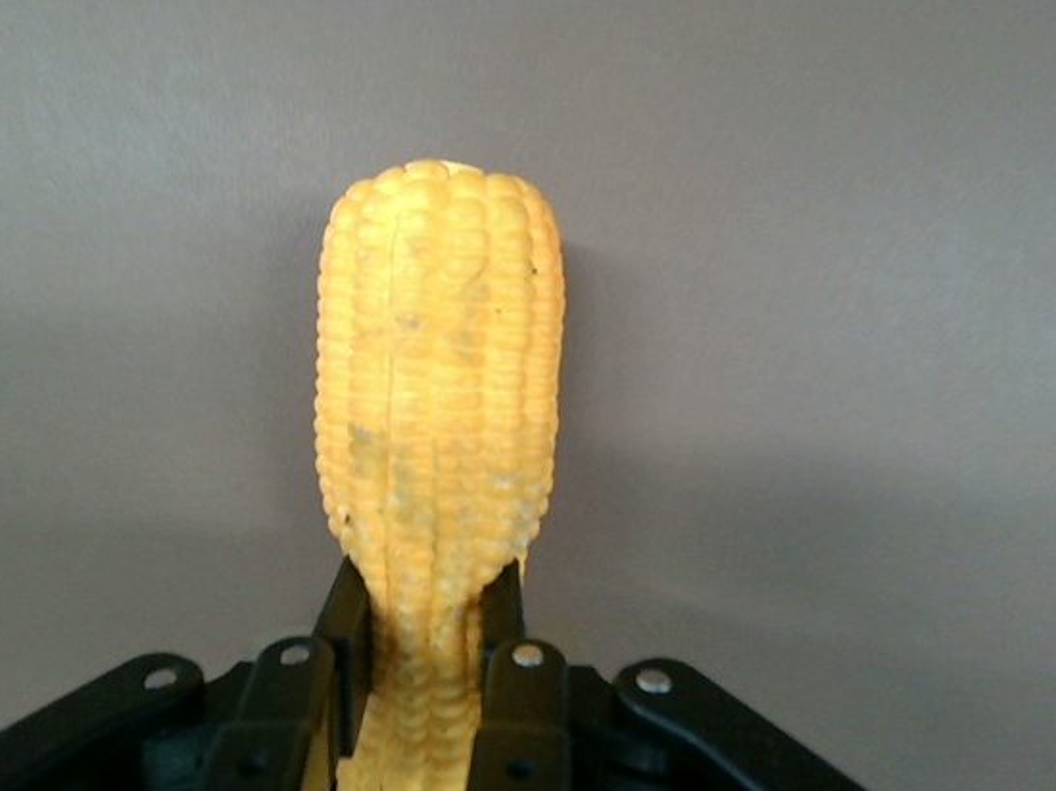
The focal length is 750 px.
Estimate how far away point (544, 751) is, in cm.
9.0
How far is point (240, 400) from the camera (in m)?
0.19
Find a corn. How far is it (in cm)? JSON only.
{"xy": [442, 263], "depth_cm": 13.8}
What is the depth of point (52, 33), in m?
0.19
